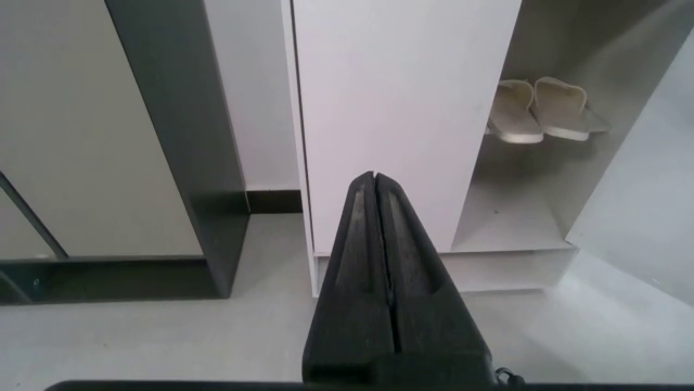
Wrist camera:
depth reading for the white slippers at pixel (548, 109) ... 56.0 cm.
point (398, 112) depth estimate ... 44.4 cm.
point (181, 40) depth estimate ... 51.0 cm.
